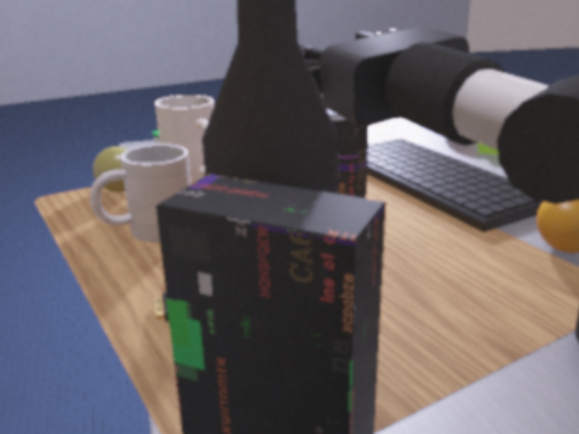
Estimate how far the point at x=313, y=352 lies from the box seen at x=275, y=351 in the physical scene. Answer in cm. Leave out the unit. 1.9
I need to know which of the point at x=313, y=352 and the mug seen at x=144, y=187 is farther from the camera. mug seen at x=144, y=187
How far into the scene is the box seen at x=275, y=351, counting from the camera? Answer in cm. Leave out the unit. 26.7
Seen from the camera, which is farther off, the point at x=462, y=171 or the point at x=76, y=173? point at x=76, y=173
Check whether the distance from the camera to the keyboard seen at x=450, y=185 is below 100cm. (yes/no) Yes.
